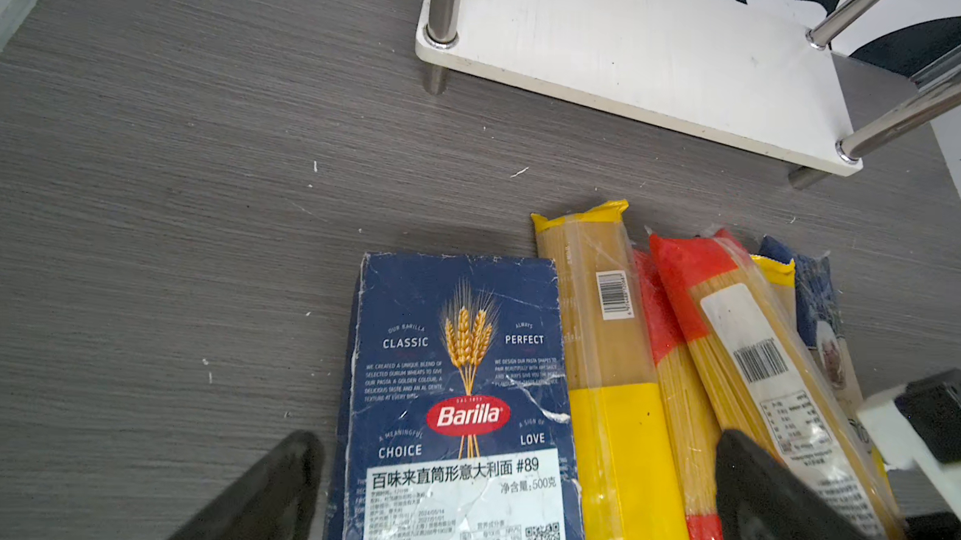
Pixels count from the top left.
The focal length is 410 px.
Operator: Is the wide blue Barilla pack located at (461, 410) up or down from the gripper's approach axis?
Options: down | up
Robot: down
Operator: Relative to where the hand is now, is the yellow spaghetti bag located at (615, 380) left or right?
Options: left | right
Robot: right
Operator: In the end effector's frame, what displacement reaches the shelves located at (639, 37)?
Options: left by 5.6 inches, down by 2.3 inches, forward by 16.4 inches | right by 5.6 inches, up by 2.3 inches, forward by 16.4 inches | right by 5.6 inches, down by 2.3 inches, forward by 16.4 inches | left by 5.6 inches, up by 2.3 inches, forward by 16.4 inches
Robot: right by 5.6 inches, up by 2.3 inches, forward by 16.4 inches
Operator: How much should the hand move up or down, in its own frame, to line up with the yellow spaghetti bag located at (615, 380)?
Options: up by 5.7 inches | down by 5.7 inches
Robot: down by 5.7 inches
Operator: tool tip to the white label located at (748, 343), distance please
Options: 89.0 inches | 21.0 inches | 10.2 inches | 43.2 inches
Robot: 10.2 inches
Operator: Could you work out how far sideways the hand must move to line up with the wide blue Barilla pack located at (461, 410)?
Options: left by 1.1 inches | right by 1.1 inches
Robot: left by 1.1 inches
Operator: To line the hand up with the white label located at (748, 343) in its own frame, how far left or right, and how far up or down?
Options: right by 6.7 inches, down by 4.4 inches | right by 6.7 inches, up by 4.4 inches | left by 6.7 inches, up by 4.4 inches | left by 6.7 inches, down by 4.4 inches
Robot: right by 6.7 inches, down by 4.4 inches
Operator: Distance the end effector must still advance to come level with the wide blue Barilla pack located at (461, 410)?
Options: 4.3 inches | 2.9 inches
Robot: 4.3 inches
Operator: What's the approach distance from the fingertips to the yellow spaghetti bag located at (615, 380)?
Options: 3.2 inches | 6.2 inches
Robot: 6.2 inches
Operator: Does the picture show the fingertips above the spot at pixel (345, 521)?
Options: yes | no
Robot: yes
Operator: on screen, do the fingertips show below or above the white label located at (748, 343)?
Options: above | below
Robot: below
